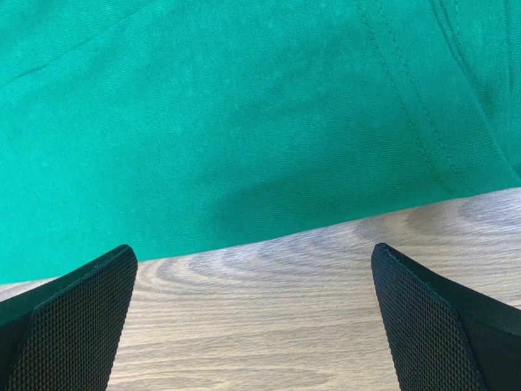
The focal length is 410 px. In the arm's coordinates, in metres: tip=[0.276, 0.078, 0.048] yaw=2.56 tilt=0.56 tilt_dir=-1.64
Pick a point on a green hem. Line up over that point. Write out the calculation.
Green hem: pixel (423, 109)
Where the gripper would land: (280, 215)
Offset right in the image ≈ 0.054 m
Offset up in the image ≈ 0.049 m
Image right, in the arm's axes = (cos(yaw), sin(yaw)) = (cos(2.56), sin(2.56)) = (-0.836, 0.549)
Image up, in the arm's axes = (-sin(yaw), cos(yaw)) = (-0.549, -0.836)
Move = offset right × image right + offset up × image up = 0.054 × (-0.836, 0.549) + 0.049 × (-0.549, -0.836) = (-0.072, -0.011) m
Target = tip + move = (0.276, 0.078) + (-0.072, -0.011) = (0.204, 0.067) m
Distance to move = √((-0.072)² + (-0.011)²) = 0.073 m
Lined up to begin with (within 0.02 m)? 0.073 ≥ 0.02, so no
